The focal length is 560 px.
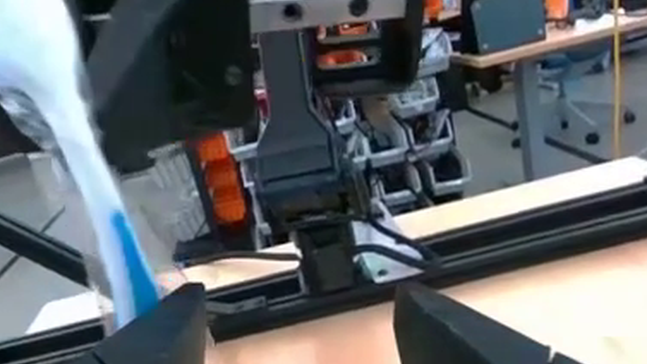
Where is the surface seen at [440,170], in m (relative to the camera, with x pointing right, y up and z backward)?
(0.448, 0.042, -2.271)

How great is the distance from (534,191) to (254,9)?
0.553 m

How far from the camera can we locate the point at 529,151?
2.602 meters

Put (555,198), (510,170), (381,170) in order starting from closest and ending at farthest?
1. (555,198)
2. (381,170)
3. (510,170)

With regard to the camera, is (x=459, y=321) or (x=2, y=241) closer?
(x=459, y=321)

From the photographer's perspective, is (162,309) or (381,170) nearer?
(162,309)

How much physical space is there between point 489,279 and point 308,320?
16.4 cm

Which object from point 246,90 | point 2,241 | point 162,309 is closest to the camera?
point 162,309

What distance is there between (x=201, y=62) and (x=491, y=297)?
1.298 feet

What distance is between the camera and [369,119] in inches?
87.89

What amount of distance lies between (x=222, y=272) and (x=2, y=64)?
0.555 m

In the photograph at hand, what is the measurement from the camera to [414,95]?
210.0cm

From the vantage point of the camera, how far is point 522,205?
61.8 centimetres

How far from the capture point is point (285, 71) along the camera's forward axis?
46.3cm

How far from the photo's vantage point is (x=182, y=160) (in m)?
2.614

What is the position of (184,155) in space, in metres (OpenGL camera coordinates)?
(-0.660, 0.126, -2.563)

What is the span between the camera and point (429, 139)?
85.71 inches

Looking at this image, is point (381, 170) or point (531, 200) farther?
point (381, 170)

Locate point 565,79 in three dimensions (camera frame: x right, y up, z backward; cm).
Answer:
(139.8, 59.4, -349.8)

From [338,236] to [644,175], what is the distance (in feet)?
1.109

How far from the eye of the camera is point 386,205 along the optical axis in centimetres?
219.4

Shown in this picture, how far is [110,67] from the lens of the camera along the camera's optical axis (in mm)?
107
